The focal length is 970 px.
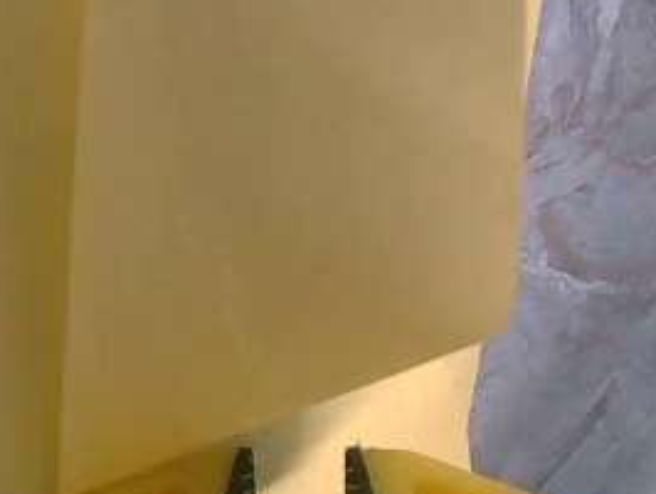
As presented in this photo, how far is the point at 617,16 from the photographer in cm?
12.3

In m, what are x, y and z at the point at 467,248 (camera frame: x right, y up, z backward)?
(0.016, 0.000, -0.113)

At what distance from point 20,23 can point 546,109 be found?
0.239ft

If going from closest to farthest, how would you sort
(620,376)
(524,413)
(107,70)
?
(107,70), (524,413), (620,376)

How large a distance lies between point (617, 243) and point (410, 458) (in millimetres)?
71

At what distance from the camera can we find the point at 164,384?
8.3 centimetres

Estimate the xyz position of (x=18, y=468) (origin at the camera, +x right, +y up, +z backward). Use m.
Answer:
(-0.024, -0.017, -0.076)

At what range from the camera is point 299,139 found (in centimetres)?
8.5

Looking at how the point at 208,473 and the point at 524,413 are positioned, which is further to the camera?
the point at 524,413

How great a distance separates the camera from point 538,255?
0.425 feet

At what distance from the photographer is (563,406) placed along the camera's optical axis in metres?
0.152

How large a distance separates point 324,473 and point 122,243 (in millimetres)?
44

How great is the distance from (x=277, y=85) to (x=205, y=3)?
0.011m

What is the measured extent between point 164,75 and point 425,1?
31 mm

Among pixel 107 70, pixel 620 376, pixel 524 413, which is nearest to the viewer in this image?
pixel 107 70

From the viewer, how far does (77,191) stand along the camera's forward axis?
7.1cm

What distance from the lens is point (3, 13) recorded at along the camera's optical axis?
0.061 meters

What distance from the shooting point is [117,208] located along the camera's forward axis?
7.3 cm

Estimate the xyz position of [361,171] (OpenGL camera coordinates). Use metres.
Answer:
(0.003, 0.007, -0.093)

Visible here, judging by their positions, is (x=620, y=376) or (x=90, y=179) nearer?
(x=90, y=179)

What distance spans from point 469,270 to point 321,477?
0.029m

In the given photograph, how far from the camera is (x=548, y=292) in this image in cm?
13.5
